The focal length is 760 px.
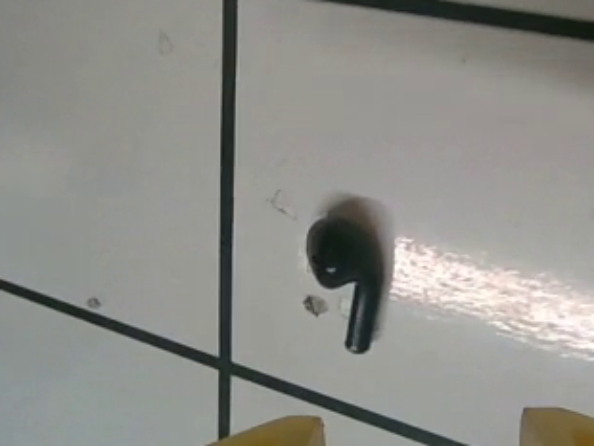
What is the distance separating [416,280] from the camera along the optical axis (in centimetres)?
16.8

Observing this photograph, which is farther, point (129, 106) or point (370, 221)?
point (129, 106)

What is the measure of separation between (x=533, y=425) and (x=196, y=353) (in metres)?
0.141

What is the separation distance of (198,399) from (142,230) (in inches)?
1.95

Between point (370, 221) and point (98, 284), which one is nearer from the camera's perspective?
point (370, 221)

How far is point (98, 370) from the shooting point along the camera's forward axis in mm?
235

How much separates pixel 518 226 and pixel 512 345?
28 millimetres

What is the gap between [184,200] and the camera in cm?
19.5

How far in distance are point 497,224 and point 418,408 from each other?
5.2 cm

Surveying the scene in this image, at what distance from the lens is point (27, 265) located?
23.5 centimetres

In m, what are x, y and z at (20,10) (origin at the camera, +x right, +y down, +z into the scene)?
(-0.071, -0.055, 0.203)

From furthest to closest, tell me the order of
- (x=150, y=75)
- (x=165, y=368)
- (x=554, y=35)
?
(x=165, y=368), (x=150, y=75), (x=554, y=35)

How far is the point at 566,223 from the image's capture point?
146mm

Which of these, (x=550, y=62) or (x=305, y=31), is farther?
(x=305, y=31)

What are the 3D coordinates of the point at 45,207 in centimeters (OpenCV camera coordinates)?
(-6.9, -0.5, 22.3)

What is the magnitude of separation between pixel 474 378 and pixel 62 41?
5.19 inches

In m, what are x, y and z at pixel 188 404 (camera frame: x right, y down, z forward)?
(-0.029, 0.050, 0.220)

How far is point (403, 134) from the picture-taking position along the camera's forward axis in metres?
0.158

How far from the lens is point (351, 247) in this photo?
16.9cm

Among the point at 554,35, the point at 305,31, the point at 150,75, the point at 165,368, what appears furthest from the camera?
the point at 165,368

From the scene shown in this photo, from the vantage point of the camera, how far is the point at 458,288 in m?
0.164

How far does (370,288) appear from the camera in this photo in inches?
6.78

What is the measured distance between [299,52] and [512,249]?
0.205ft
